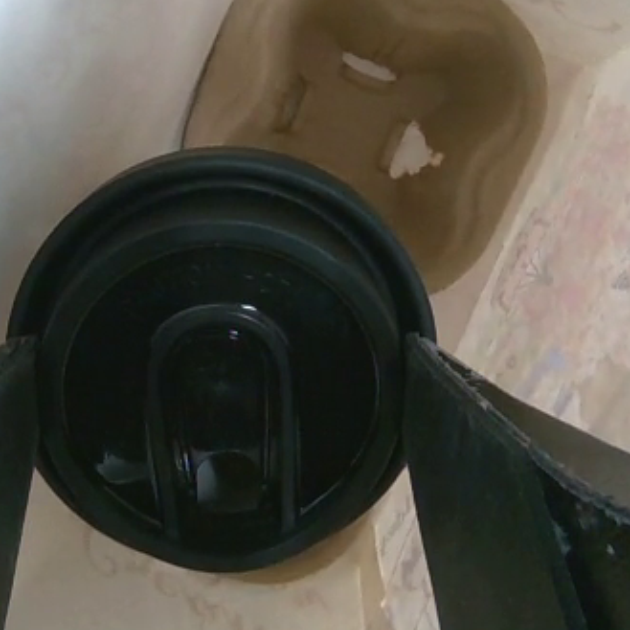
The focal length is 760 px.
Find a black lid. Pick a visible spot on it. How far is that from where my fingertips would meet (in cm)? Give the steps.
Where the fingertips would meet: pixel (220, 347), depth: about 14.9 cm
Black lid: pixel (223, 303), depth: about 13.8 cm
Forward = object depth - fingertip depth = 13.8 - 14.9 = -1.1 cm
Right of the fingertips: about 0.1 cm
Down from the fingertips: about -0.9 cm
Total distance = sqrt(forward^2 + right^2 + down^2) = sqrt((-1.1)^2 + 0.1^2 + (-0.9)^2) = 1.4 cm
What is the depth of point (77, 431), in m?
0.146
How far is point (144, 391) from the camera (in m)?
0.144
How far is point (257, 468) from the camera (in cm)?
14.8
